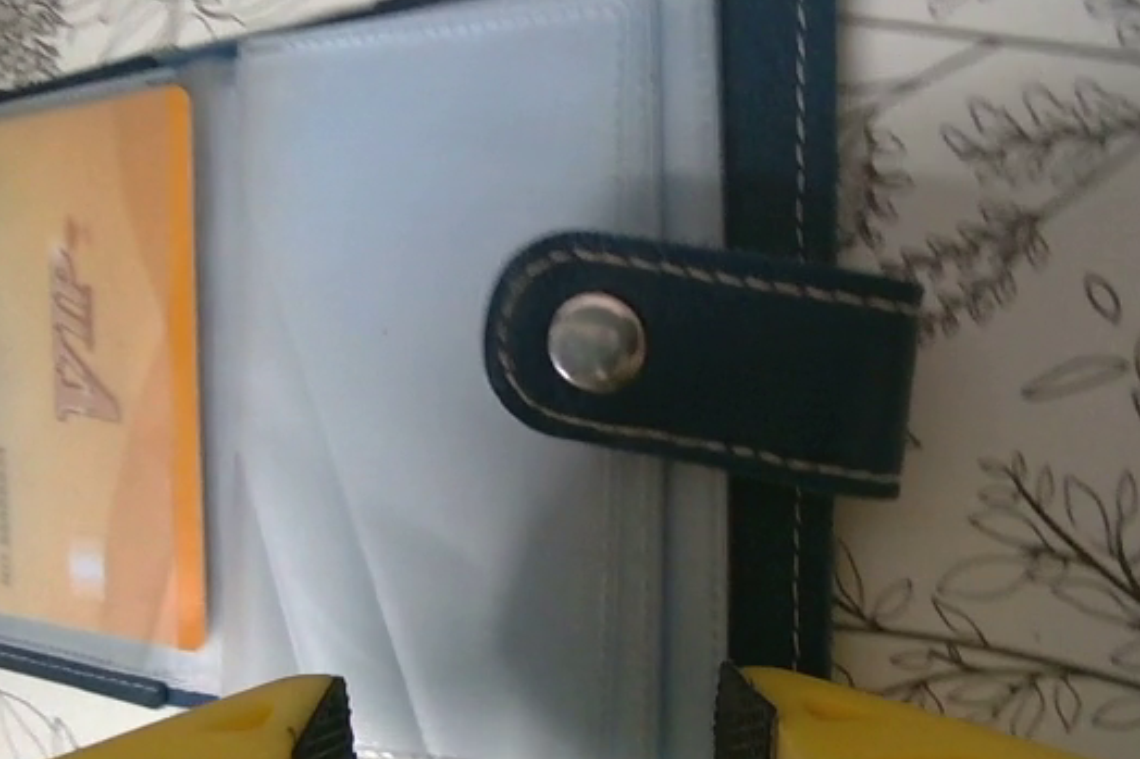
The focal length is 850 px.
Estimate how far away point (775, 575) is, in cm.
9.7
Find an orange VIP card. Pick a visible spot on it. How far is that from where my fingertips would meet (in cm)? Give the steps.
Where the fingertips would meet: pixel (535, 710), depth ≈ 9.3 cm
Orange VIP card: pixel (75, 190), depth ≈ 14.2 cm
Forward = object depth − fingertip depth = 14.2 − 9.3 = 4.9 cm
Right of the fingertips ≈ -7.7 cm
Down from the fingertips ≈ -6.9 cm
Distance = √(forward² + right² + down²) = √(4.9² + (-7.7)² + (-6.9)²) = 11.4 cm
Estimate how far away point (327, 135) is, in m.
0.117
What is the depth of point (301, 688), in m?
0.084
